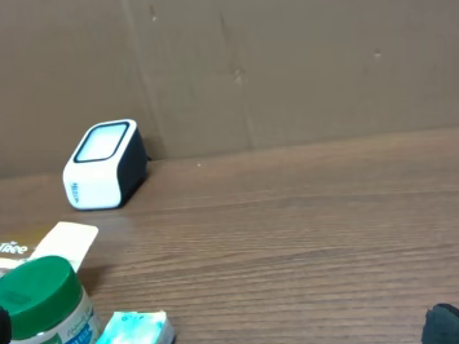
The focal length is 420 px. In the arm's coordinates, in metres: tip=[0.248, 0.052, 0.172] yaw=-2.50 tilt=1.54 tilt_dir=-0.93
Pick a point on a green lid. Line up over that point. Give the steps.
Green lid: pixel (39, 290)
Where the gripper would land: below the picture
Offset right in the picture ≈ -0.162 m
Offset up in the picture ≈ 0.164 m
Picture right, in the arm's axes = (cos(yaw), sin(yaw)) = (cos(-2.50), sin(-2.50)) = (-0.801, -0.598)
Picture up, in the arm's axes = (-sin(yaw), cos(yaw)) = (0.598, -0.801)
Move = offset right · picture right + offset up · picture up = -0.162 · (-0.801, -0.598) + 0.164 · (0.598, -0.801) = (0.228, -0.034) m
New position = tip + move = (0.248, 0.052) + (0.228, -0.034) = (0.476, 0.018) m
Distance to move = √(0.228² + (-0.034)²) = 0.231 m
Already lined up (within 0.02 m)? 0.231 ≥ 0.02, so no
